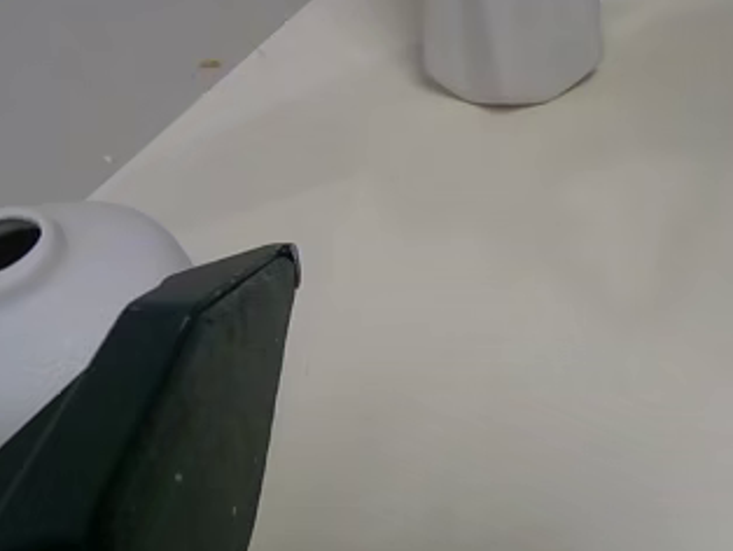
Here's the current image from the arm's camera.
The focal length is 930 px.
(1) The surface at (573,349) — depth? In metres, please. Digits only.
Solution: 0.281
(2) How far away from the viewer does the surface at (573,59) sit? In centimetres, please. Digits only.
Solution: 34.5
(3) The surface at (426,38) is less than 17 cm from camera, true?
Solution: No.
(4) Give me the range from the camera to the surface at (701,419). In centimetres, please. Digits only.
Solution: 25.6
